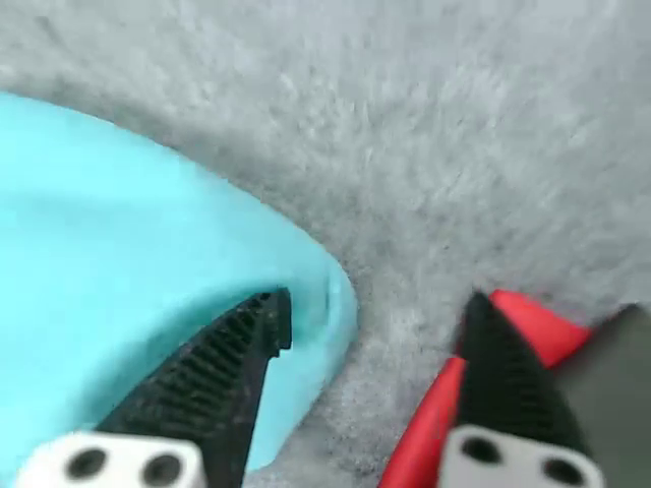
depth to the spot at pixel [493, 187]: 6.5 in
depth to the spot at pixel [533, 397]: 3.5 in
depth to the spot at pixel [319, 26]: 6.0 in
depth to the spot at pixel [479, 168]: 6.4 in
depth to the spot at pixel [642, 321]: 6.1 in
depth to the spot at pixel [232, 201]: 5.4 in
